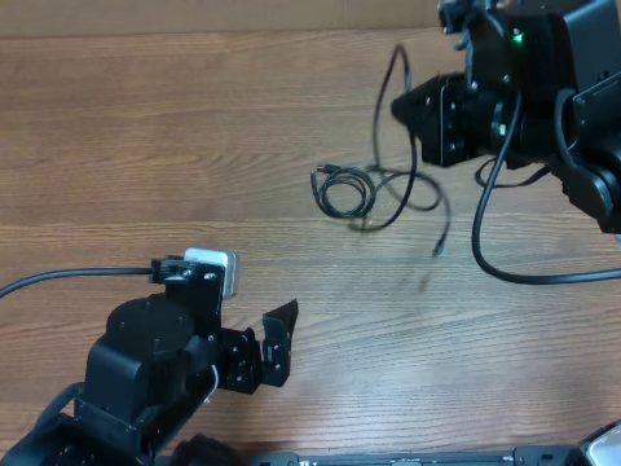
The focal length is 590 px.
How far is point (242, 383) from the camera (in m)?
0.523
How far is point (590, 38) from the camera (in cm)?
35.6
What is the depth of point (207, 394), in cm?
49.1
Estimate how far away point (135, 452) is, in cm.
40.5
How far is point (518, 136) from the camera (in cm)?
44.2
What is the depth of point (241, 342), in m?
0.504
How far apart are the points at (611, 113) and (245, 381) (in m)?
0.366
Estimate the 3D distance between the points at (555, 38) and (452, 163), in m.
0.140
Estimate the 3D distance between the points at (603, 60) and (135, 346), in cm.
34.9
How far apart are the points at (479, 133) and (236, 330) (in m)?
0.260
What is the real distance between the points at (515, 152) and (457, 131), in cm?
5.2
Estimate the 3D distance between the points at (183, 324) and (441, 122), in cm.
24.4
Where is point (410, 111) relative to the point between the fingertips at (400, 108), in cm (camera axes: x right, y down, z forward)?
0.9, 0.5, -0.7
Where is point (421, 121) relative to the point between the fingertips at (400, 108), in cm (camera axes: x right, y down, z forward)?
1.8, 1.6, -1.9
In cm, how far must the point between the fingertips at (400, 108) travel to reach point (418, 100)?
4.2
